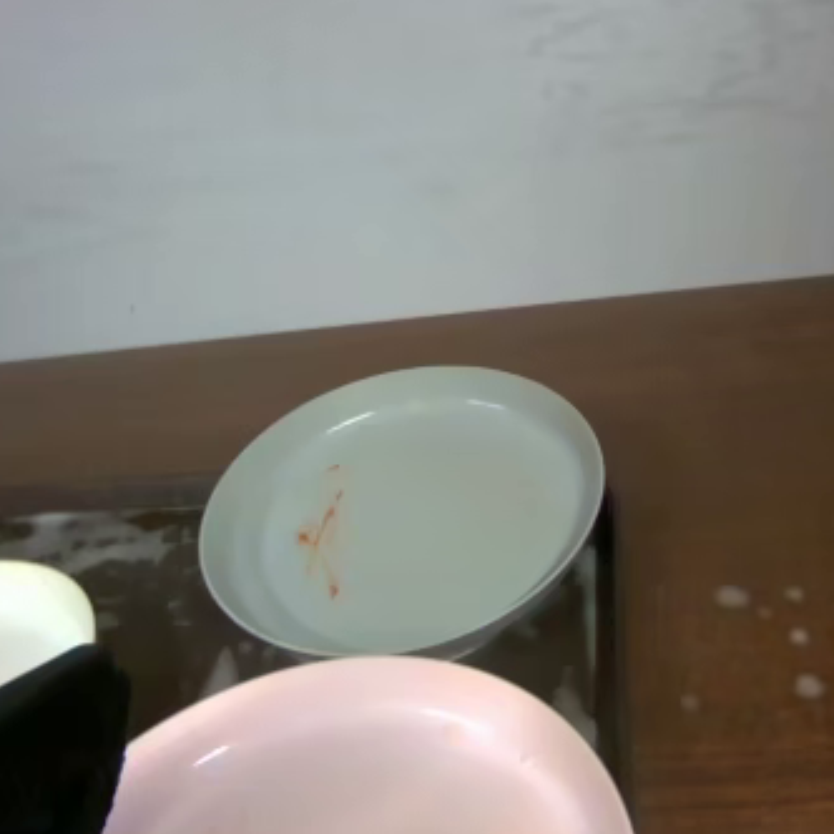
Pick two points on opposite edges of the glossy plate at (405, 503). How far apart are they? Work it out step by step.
Real size ≈ 18.3 cm
Edges: (207, 512), (596, 512)
Apparent size = 596 - 207 = 389 px
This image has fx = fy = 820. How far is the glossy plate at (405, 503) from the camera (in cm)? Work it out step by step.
Distance = focal length * real size / apparent size = 820 * 18.3 / 389 = 38.6 cm
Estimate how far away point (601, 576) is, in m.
0.354
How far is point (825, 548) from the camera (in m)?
0.354
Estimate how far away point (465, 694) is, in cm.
27.9
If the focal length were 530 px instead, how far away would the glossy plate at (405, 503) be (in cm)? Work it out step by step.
Distance = focal length * real size / apparent size = 530 * 18.3 / 389 = 24.9 cm
